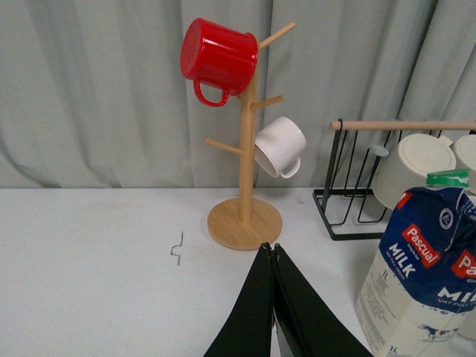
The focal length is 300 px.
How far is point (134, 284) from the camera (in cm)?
40.6
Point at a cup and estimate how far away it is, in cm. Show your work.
Position in the image: (280, 143)
Edges: (262, 167), (300, 129)
Size in the image = sqrt((300 - 262)^2 + (167 - 129)^2) = 54 px
Actual size: about 8.1 cm
Distance from the camera = focal length * actual size / size in the image = 300 * 8.1 / 54 = 45.0 cm
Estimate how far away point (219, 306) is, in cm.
38.0
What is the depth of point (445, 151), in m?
0.402
